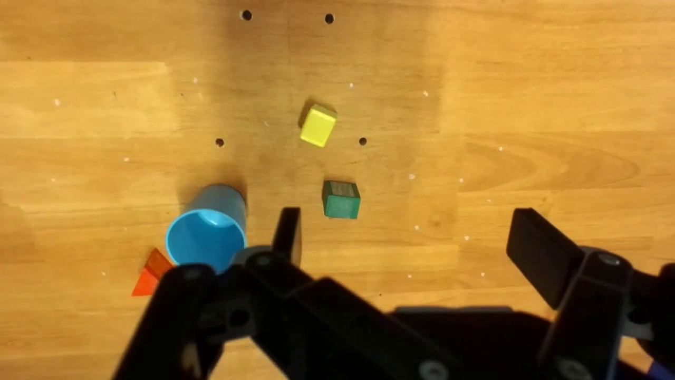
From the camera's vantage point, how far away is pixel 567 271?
0.12m

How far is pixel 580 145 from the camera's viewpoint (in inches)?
17.82

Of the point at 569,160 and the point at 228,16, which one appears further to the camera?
the point at 569,160

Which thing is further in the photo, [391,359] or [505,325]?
[505,325]

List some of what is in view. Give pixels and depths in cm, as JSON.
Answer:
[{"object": "dark green block", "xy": [341, 201], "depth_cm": 40.8}, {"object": "yellow block", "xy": [318, 125], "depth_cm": 37.1}, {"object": "light blue cup", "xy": [206, 237], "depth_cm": 42.1}]

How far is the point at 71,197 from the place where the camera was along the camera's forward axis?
433 mm

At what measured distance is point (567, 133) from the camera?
44.5 cm

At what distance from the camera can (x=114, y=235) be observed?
456 mm

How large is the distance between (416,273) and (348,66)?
27.8 cm

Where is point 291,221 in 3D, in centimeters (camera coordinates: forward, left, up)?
(14.2, 1.7, -1.1)

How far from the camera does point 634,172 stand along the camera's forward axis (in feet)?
1.56

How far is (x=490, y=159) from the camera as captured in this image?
17.70 inches

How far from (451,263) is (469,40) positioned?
274 millimetres

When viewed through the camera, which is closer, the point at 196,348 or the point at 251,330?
the point at 196,348

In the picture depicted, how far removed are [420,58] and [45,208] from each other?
444mm

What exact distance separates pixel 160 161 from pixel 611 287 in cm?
42.4

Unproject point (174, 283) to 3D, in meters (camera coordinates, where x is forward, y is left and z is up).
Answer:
(0.101, 0.042, -0.024)

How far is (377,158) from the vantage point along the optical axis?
1.441 feet
